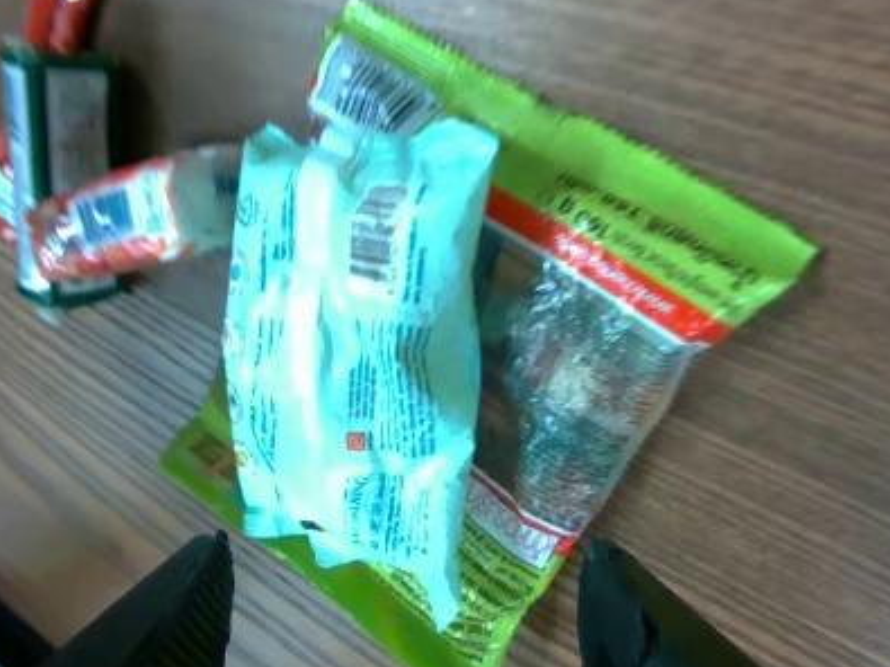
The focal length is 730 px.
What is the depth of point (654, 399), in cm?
18.1
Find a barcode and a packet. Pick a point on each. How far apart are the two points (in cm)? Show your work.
Barcode: at (368, 93), depth ≈ 20.1 cm
Packet: at (632, 262), depth ≈ 17.4 cm
Offset in the image plane ≈ 8.0 cm
Depth offset = 20.1 - 17.4 = 2.7 cm
Total distance = √(offset in the image plane² + depth offset²) = √(8.0² + 2.7²) = 8.4 cm
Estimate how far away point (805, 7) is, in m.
0.16
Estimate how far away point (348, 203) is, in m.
0.18
